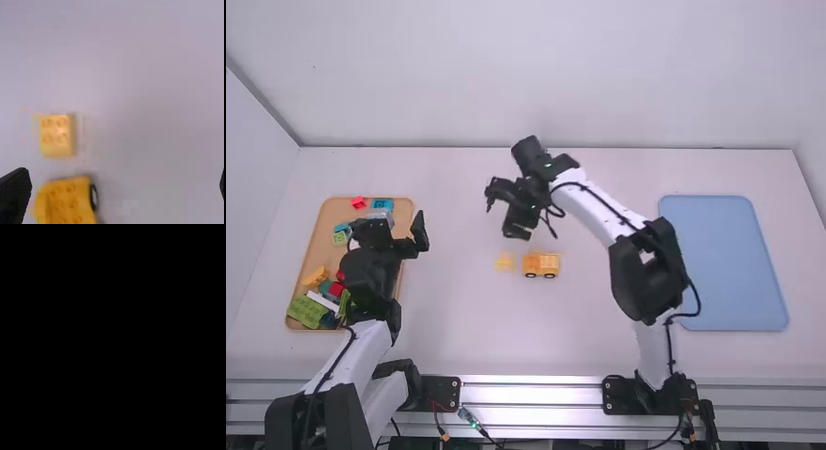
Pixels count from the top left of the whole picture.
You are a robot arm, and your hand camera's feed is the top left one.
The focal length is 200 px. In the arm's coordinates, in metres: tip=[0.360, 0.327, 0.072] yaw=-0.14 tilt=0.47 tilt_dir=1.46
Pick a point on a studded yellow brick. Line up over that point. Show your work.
Studded yellow brick: pixel (58, 136)
Where the gripper would land: (127, 141)
Offset right in the image ≈ -0.063 m
Offset up in the image ≈ 0.009 m
Image right, in the arm's axes = (cos(yaw), sin(yaw)) = (cos(-0.14), sin(-0.14)) = (0.990, -0.140)
Image up, in the arm's axes = (-sin(yaw), cos(yaw)) = (0.140, 0.990)
Move = offset right × image right + offset up × image up = -0.063 × (0.990, -0.140) + 0.009 × (0.140, 0.990) = (-0.061, 0.018) m
Target = tip + move = (0.360, 0.327) + (-0.061, 0.018) = (0.299, 0.345) m
Length of the move = √((-0.061)² + 0.018²) = 0.064 m
Lined up to begin with (within 0.02 m)? 0.064 ≥ 0.02, so no
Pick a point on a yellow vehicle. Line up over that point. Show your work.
Yellow vehicle: pixel (66, 202)
Where the gripper would land: (127, 141)
Offset right in the image ≈ -0.055 m
Offset up in the image ≈ -0.052 m
Image right, in the arm's axes = (cos(yaw), sin(yaw)) = (cos(-0.14), sin(-0.14)) = (0.990, -0.140)
Image up, in the arm's axes = (-sin(yaw), cos(yaw)) = (0.140, 0.990)
Move = offset right × image right + offset up × image up = -0.055 × (0.990, -0.140) + (-0.052) × (0.140, 0.990) = (-0.062, -0.044) m
Target = tip + move = (0.360, 0.327) + (-0.062, -0.044) = (0.298, 0.283) m
Length of the move = √((-0.062)² + (-0.044)²) = 0.076 m
Lined up to begin with (within 0.02 m)? 0.076 ≥ 0.02, so no
